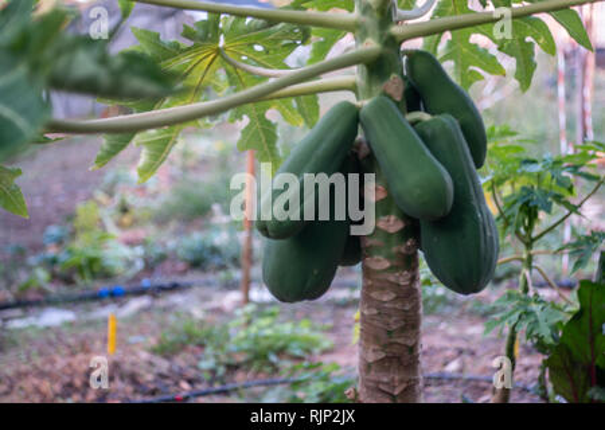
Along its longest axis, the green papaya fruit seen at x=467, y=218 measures 235 millimeters.
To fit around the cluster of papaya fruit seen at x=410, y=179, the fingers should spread 300 millimeters.
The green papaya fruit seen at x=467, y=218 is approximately 90 millimeters in width.
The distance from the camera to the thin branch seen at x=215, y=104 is 1015 millimeters.
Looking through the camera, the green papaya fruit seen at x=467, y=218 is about 1143 millimeters away.
